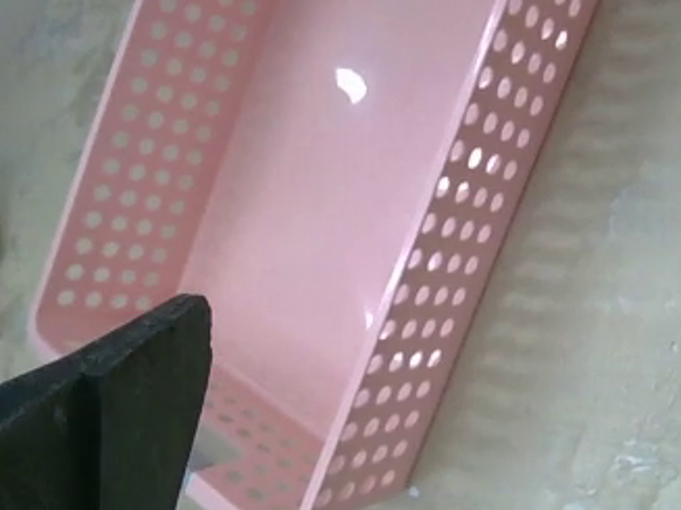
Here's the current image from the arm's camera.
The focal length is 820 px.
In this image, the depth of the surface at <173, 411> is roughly one hundred thirty-five millimetres.
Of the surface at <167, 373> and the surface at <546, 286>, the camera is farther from the surface at <546, 286>.
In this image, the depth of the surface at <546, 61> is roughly three hundred twenty-eight millimetres.
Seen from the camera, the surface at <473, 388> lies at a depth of three hundred seventy-three millimetres.
